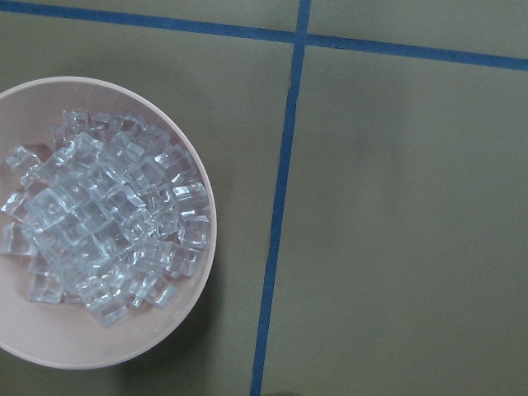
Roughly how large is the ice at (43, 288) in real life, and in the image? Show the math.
Actual span ≈ 2.6 cm
Edges: (30, 286), (62, 291)
Apparent span = √((62 − 30)² + (291 − 286)²) = 32 px
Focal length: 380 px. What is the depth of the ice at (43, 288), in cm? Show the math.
Depth = focal length × actual span / apparent span = 380 × 2.6 / 32 = 30.9 cm
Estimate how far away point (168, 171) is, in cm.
29.8
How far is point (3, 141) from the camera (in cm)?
29.4
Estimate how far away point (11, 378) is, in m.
0.369
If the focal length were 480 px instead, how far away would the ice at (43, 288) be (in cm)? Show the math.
Depth = focal length × actual span / apparent span = 480 × 2.6 / 32 = 39.0 cm
